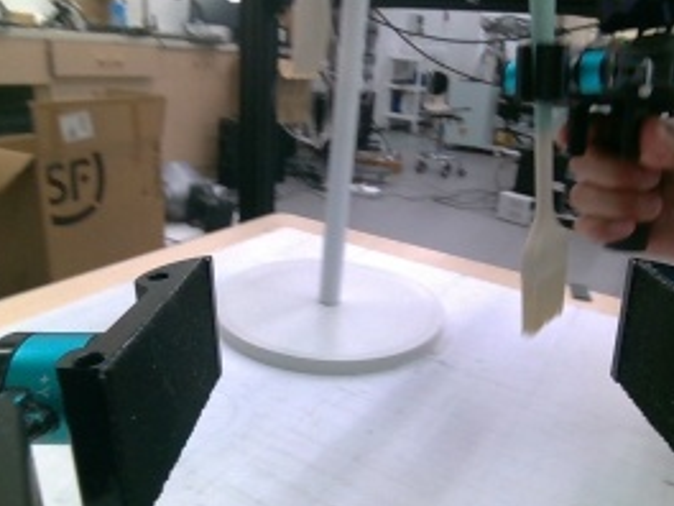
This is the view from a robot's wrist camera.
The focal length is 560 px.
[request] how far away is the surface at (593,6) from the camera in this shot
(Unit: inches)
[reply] It's roughly 38.9 in from the lens.
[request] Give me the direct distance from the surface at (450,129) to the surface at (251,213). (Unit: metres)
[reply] roughly 3.569 m
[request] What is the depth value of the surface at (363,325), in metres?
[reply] Maybe 0.468 m.
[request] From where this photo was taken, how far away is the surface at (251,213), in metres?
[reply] Close to 1.563 m.
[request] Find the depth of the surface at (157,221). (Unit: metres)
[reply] The surface at (157,221) sits about 2.052 m away.
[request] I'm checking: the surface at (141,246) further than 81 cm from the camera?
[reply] yes
